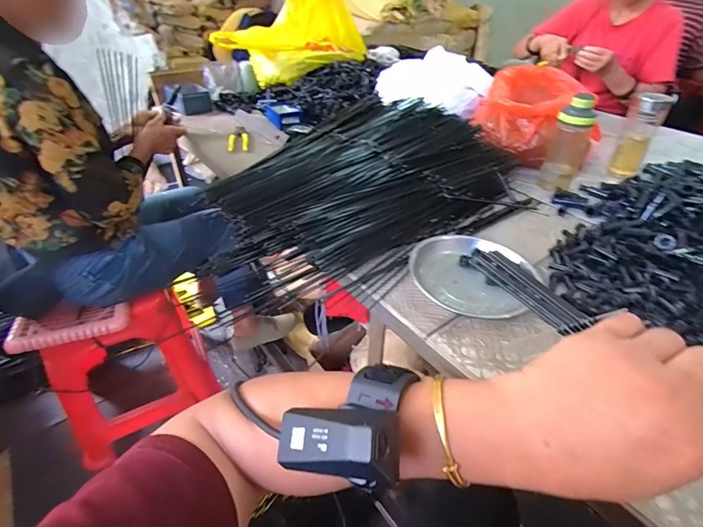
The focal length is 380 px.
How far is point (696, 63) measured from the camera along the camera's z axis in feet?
6.293

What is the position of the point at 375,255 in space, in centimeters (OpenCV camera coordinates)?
(3.8, -1.3, 61.0)

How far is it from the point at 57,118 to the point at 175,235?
1.221 feet

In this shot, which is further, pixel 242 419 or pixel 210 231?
pixel 210 231

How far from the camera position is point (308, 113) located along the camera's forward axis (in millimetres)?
1148

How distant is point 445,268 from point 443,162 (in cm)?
27.7

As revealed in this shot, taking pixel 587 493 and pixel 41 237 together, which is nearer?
pixel 587 493

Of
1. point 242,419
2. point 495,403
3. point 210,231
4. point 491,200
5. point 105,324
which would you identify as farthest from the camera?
point 210,231

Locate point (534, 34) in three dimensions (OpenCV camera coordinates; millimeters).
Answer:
(773, -969, 1607)

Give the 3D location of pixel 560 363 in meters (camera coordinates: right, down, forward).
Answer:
(0.115, 0.055, 0.211)

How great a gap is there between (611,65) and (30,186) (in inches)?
72.75

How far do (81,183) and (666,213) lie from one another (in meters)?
1.161

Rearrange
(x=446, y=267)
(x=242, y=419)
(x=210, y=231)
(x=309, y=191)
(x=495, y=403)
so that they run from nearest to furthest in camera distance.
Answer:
(x=495, y=403), (x=242, y=419), (x=446, y=267), (x=309, y=191), (x=210, y=231)

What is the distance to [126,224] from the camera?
3.058ft

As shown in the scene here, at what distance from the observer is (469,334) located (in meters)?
0.502

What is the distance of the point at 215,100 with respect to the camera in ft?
4.382

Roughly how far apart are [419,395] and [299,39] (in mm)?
1393

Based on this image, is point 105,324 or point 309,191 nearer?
point 309,191

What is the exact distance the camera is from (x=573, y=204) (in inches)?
31.36

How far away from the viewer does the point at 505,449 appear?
201mm

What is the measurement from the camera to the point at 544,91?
104.8cm

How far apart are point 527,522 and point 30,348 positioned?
4.221ft

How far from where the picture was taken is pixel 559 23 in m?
1.592
